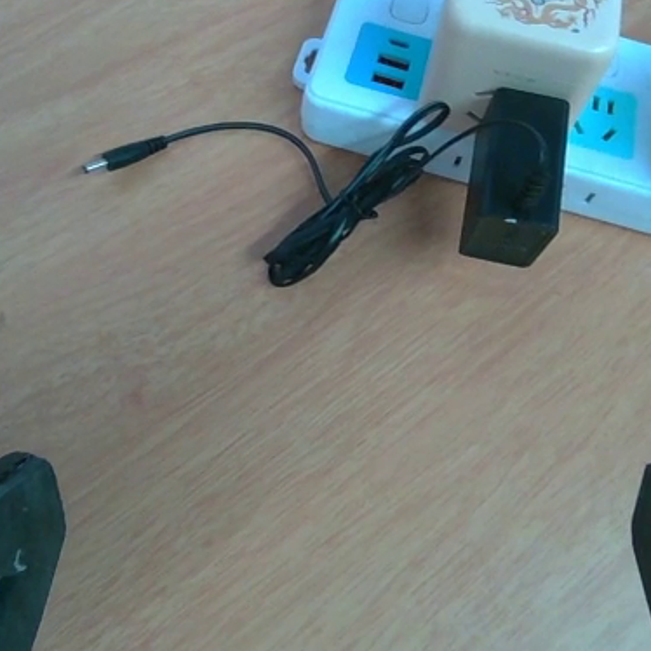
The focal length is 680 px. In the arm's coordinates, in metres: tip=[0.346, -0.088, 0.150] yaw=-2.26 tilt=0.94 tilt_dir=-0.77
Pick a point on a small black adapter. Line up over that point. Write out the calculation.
Small black adapter: at (514, 174)
Where the gripper would land: (306, 559)
Error right in the picture ~ 0.059 m
Error up in the picture ~ 0.108 m
Picture right, in the arm's axes = (cos(yaw), sin(yaw)) = (cos(-2.26), sin(-2.26)) = (-0.636, -0.772)
Picture up, in the arm's axes = (-sin(yaw), cos(yaw)) = (0.772, -0.636)
Move = error right * picture right + error up * picture up = 0.059 * (-0.636, -0.772) + 0.108 * (0.772, -0.636) = (0.046, -0.114) m
Target = tip + move = (0.346, -0.088) + (0.046, -0.114) = (0.392, -0.202) m
Length of the move = sqrt(0.046**2 + (-0.114)**2) = 0.123 m
Lined up already (within 0.02 m)? 0.123 >= 0.02, so no
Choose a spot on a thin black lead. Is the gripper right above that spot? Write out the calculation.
Thin black lead: at (336, 218)
Where the gripper would land: (306, 559)
Error right in the picture ~ 0.006 m
Error up in the picture ~ 0.114 m
Picture right, in the arm's axes = (cos(yaw), sin(yaw)) = (cos(-2.26), sin(-2.26)) = (-0.636, -0.772)
Picture up, in the arm's axes = (-sin(yaw), cos(yaw)) = (0.772, -0.636)
Move = error right * picture right + error up * picture up = 0.006 * (-0.636, -0.772) + 0.114 * (0.772, -0.636) = (0.084, -0.077) m
Target = tip + move = (0.346, -0.088) + (0.084, -0.077) = (0.430, -0.165) m
Length of the move = sqrt(0.084**2 + (-0.077)**2) = 0.114 m
Lined up (within 0.02 m)? 0.114 >= 0.02, so no
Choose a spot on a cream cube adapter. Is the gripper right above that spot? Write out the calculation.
Cream cube adapter: at (533, 7)
Where the gripper would land: (306, 559)
Error right in the picture ~ 0.063 m
Error up in the picture ~ 0.155 m
Picture right, in the arm's axes = (cos(yaw), sin(yaw)) = (cos(-2.26), sin(-2.26)) = (-0.636, -0.772)
Picture up, in the arm's axes = (-sin(yaw), cos(yaw)) = (0.772, -0.636)
Move = error right * picture right + error up * picture up = 0.063 * (-0.636, -0.772) + 0.155 * (0.772, -0.636) = (0.080, -0.147) m
Target = tip + move = (0.346, -0.088) + (0.080, -0.147) = (0.426, -0.235) m
Length of the move = sqrt(0.080**2 + (-0.147)**2) = 0.167 m
Lined up (within 0.02 m)? 0.167 >= 0.02, so no
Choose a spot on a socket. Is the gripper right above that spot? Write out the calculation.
Socket: at (368, 108)
Where the gripper would land: (306, 559)
Error right in the picture ~ 0.017 m
Error up in the picture ~ 0.159 m
Picture right, in the arm's axes = (cos(yaw), sin(yaw)) = (cos(-2.26), sin(-2.26)) = (-0.636, -0.772)
Picture up, in the arm's axes = (-sin(yaw), cos(yaw)) = (0.772, -0.636)
Move = error right * picture right + error up * picture up = 0.017 * (-0.636, -0.772) + 0.159 * (0.772, -0.636) = (0.112, -0.114) m
Target = tip + move = (0.346, -0.088) + (0.112, -0.114) = (0.458, -0.202) m
Length of the move = sqrt(0.112**2 + (-0.114)**2) = 0.160 m
Lined up (within 0.02 m)? 0.160 >= 0.02, so no
